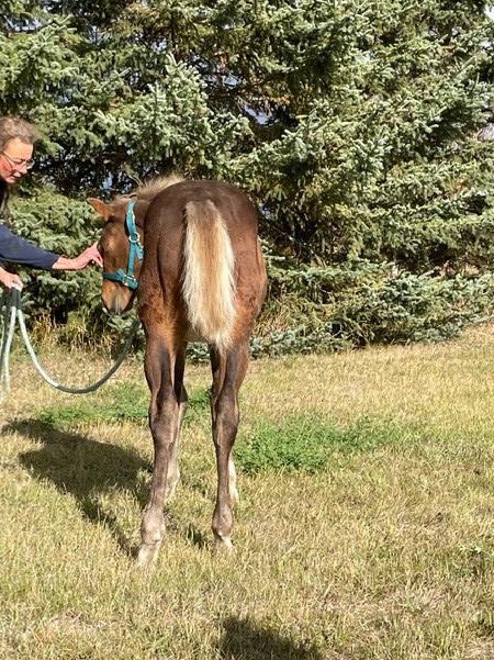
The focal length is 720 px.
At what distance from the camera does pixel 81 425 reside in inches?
282

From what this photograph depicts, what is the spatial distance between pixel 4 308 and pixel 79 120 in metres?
5.29

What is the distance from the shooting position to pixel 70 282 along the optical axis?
10414 mm

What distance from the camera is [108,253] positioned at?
190 inches

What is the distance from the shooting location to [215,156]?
34.5ft

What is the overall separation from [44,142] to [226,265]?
705 cm

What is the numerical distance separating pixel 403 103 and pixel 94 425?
7189mm

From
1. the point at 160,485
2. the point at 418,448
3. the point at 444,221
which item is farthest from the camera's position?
the point at 444,221

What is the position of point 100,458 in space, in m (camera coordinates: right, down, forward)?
(-1.24, 1.08, 6.06)

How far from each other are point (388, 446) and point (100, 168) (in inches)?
310

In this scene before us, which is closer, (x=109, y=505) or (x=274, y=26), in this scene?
(x=109, y=505)

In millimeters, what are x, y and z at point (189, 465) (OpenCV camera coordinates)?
(-467, 1095, 5821)

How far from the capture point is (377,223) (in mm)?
12394

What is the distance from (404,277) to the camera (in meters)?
11.9

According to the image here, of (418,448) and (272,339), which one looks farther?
(272,339)

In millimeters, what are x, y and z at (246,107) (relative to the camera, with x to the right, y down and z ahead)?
(-10, -3957, 12821)

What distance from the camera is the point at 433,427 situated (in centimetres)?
696

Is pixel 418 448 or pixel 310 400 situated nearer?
pixel 418 448

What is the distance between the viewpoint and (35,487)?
5.17m

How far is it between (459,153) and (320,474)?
9720 mm

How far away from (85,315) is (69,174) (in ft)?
8.71

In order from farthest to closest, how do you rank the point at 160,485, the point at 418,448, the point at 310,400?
the point at 310,400 → the point at 418,448 → the point at 160,485

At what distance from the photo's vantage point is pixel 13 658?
2874mm
